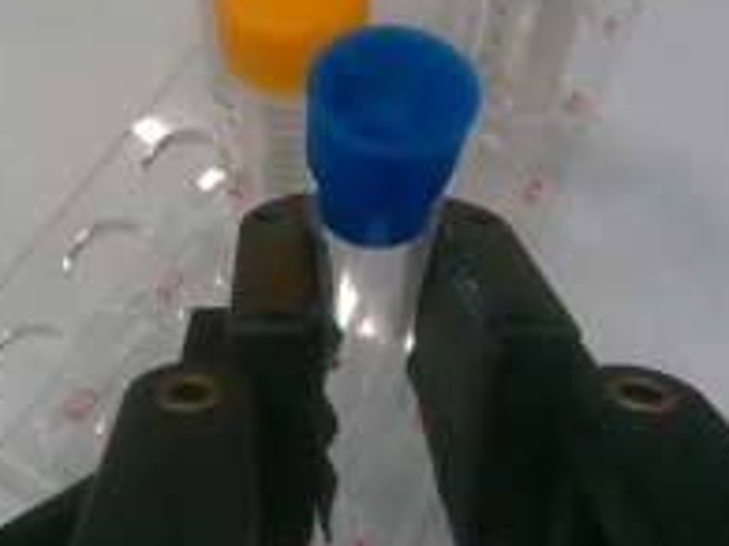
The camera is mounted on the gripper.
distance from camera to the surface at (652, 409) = 72 millimetres
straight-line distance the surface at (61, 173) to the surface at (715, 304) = 186 millimetres
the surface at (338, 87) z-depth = 73 millimetres
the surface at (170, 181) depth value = 152 millimetres
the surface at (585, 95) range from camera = 163 millimetres
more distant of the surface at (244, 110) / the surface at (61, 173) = the surface at (61, 173)
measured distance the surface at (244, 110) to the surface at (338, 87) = 26 millimetres
